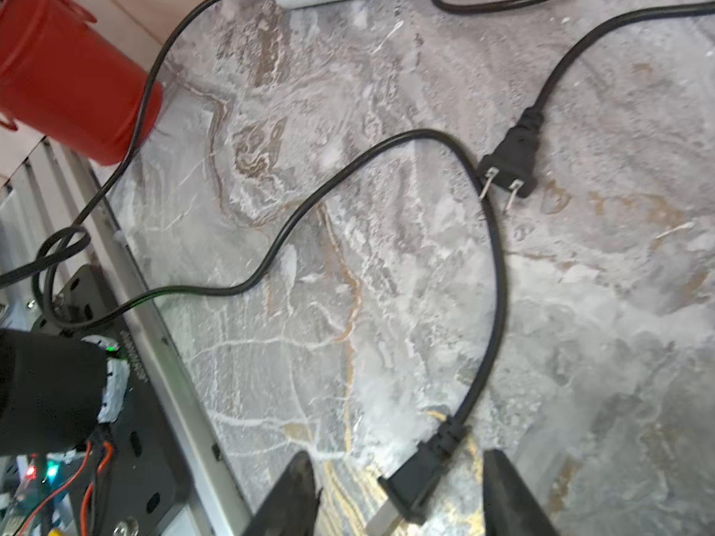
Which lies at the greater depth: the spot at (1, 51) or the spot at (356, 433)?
The spot at (1, 51).
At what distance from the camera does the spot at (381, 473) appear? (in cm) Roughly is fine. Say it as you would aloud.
Nineteen centimetres.
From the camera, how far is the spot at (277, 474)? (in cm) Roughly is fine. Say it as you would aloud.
Twenty-two centimetres.
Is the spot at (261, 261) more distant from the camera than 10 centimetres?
Yes.
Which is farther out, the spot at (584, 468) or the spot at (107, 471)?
The spot at (107, 471).
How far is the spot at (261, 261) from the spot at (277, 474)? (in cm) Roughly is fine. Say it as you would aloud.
Eleven centimetres.
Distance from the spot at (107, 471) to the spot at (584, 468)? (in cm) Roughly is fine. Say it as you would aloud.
Twenty-five centimetres.
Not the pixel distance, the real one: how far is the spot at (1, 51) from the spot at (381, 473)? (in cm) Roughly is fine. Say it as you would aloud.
Thirty-five centimetres.
